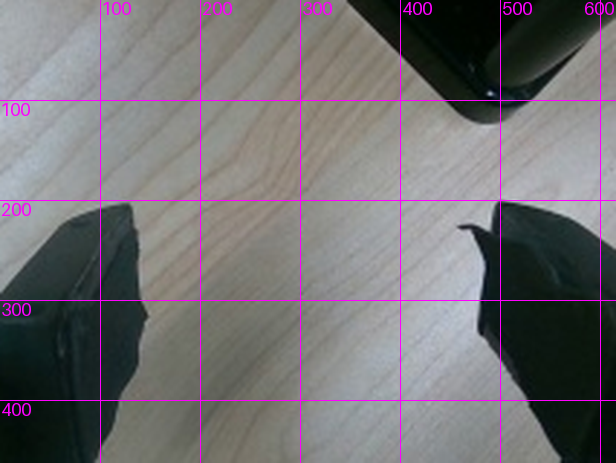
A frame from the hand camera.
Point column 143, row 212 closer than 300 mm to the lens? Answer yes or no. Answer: Yes
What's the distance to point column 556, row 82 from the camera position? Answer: 185 mm
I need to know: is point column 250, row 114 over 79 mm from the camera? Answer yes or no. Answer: Yes
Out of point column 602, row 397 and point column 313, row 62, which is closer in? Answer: Point column 602, row 397
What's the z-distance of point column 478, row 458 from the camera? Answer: 164 mm
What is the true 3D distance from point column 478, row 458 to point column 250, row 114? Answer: 108 mm
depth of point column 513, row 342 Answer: 101 mm
